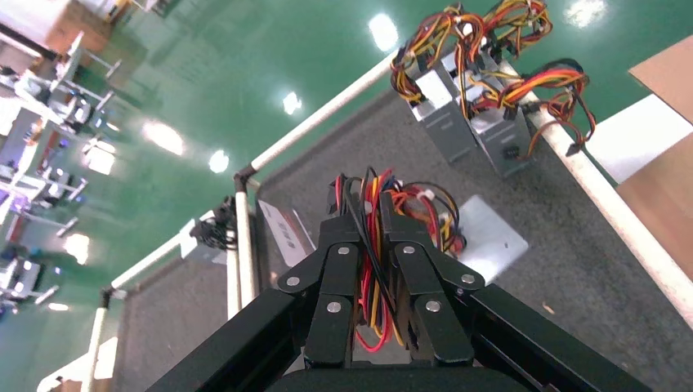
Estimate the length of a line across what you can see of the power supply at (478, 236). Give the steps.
True size ≈ 11.5 cm
Opposite edges: (460, 219), (508, 265)
Size in pixels = √((508 − 460)² + (265 − 219)²) = 66 px
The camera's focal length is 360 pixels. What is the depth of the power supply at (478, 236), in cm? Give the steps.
Depth = focal length × true size ÷ size in pixels = 360 × 11.5 ÷ 66 = 62.7 cm
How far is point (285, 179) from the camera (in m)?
0.997
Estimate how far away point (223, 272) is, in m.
1.020
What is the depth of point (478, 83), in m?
0.500
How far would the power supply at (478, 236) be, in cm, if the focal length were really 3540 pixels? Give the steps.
Depth = focal length × true size ÷ size in pixels = 3540 × 11.5 ÷ 66 = 616.8 cm
